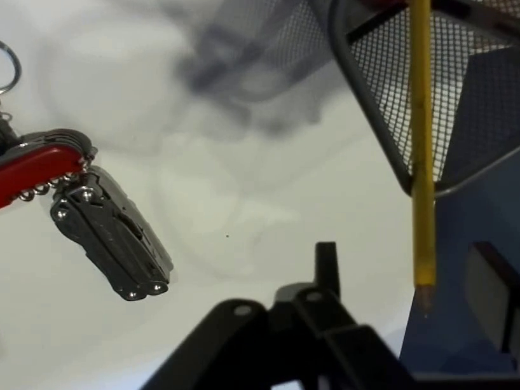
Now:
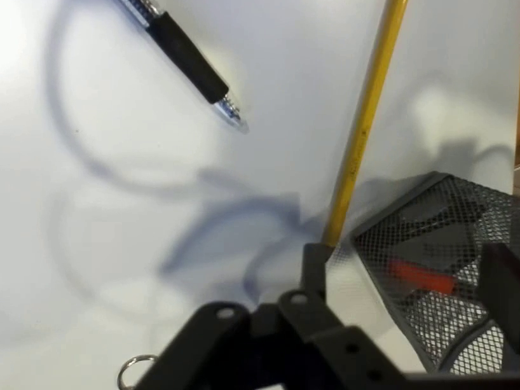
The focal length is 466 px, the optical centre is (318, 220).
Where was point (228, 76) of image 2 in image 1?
out of view
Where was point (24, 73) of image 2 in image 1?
out of view
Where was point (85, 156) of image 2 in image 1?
out of view
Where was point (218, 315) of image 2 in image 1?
on the gripper
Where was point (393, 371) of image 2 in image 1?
on the gripper
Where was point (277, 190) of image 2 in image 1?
out of view
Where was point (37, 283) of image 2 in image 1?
out of view
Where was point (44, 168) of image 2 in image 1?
out of view
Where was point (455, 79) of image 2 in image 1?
out of view
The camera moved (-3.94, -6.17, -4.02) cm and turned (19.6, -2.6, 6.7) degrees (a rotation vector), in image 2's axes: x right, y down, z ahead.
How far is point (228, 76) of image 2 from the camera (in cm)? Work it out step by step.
In image 1: out of view, so can't triangulate
Estimated depth ≈ 21.1 cm
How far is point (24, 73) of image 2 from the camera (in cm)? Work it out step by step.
In image 1: out of view, so can't triangulate
Estimated depth ≈ 18.3 cm
